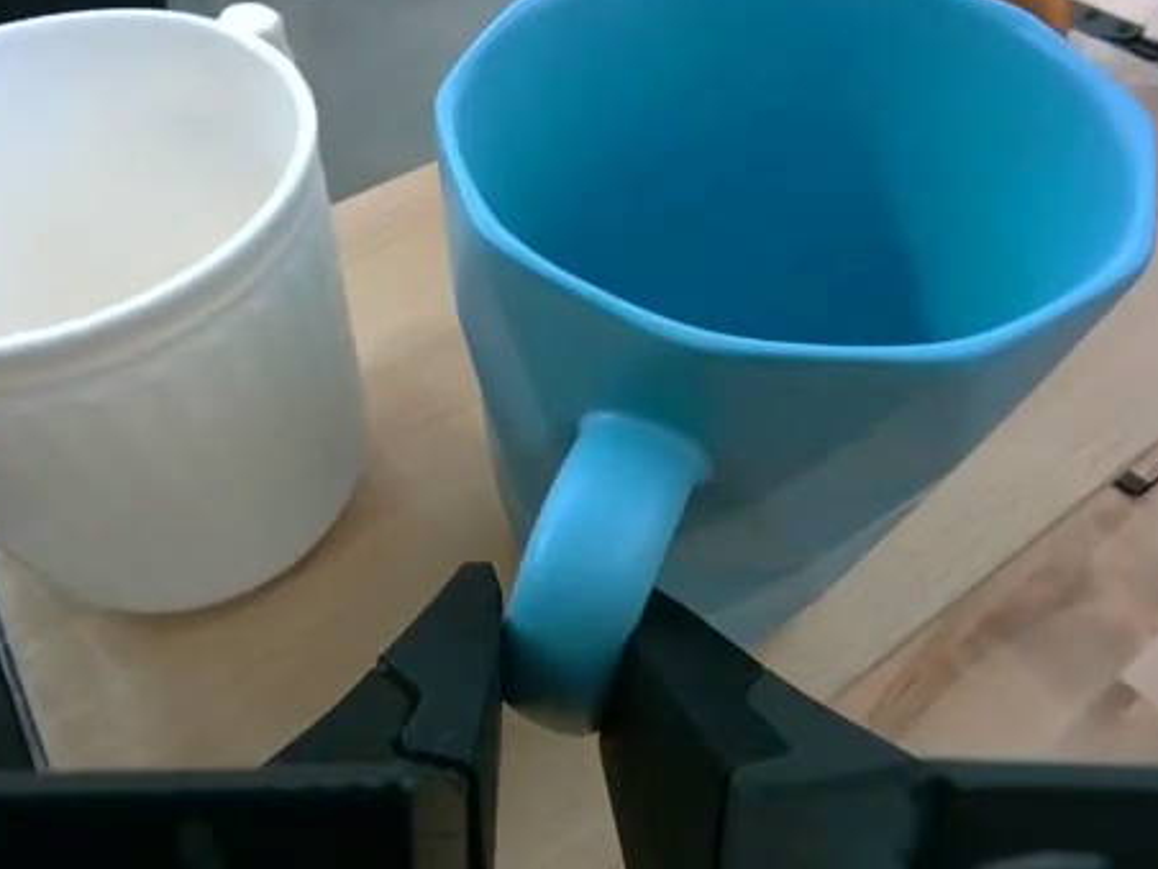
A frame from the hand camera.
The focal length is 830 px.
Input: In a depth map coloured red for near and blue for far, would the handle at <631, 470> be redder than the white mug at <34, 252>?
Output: yes
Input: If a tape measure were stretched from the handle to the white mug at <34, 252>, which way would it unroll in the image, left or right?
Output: left
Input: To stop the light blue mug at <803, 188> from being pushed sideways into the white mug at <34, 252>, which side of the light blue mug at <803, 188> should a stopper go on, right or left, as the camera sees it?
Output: left
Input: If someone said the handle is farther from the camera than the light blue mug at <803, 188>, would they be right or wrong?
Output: wrong
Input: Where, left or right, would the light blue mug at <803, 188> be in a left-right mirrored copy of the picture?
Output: left
